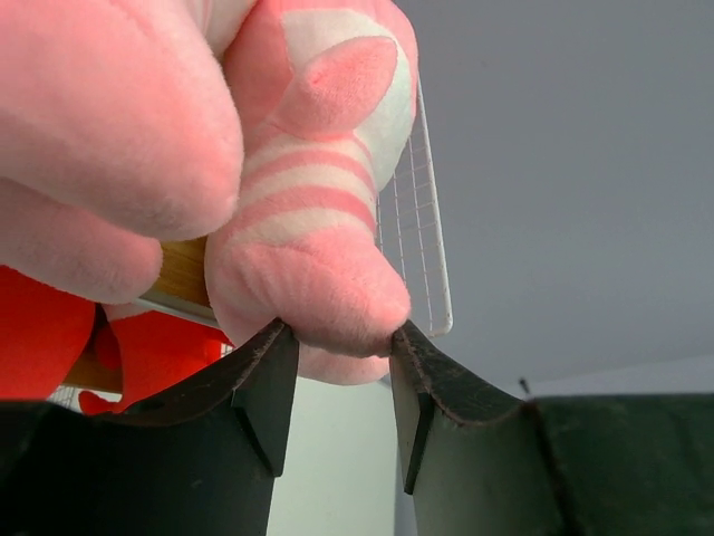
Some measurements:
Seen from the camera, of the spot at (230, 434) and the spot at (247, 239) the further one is the spot at (247, 239).
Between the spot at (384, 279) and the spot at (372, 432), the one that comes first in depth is the spot at (384, 279).
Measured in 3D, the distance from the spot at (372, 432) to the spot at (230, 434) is 89.4 cm.
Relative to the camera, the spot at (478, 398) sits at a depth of 7.7 cm.
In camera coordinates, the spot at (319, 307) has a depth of 12.7 cm.
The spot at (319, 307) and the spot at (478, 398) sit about 6.1 cm from each other.
